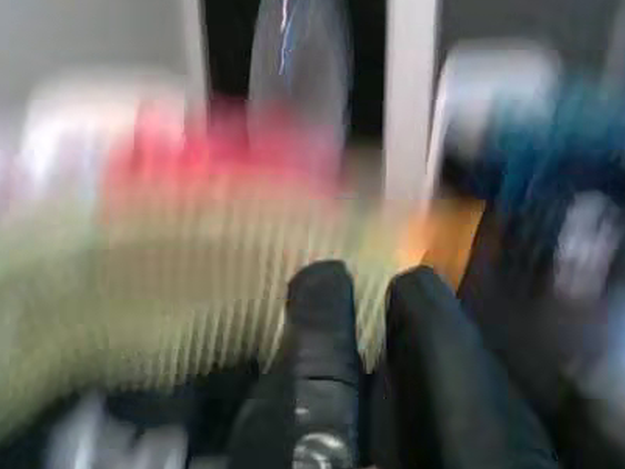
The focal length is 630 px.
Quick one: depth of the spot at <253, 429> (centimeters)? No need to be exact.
Depth: 7 cm.
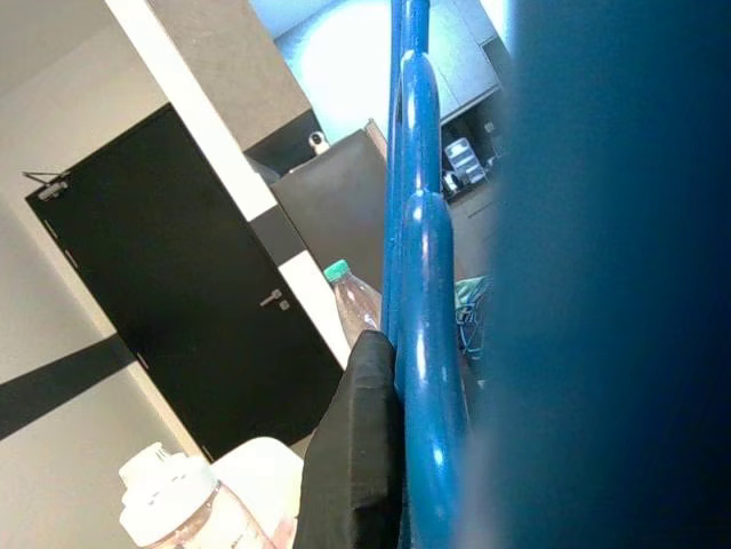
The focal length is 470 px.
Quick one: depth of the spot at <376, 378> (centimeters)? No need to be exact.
Depth: 9 cm.
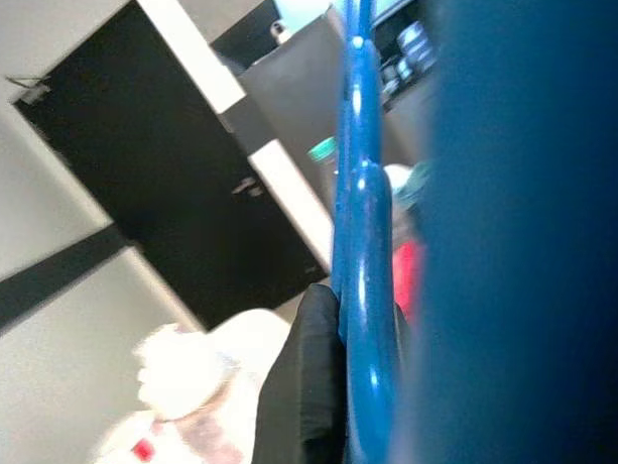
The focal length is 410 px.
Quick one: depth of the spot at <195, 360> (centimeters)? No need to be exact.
Depth: 28 cm.
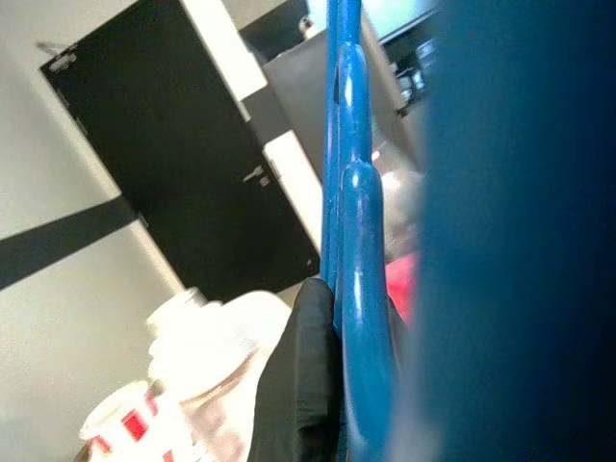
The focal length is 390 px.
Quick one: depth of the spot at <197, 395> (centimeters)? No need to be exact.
Depth: 24 cm.
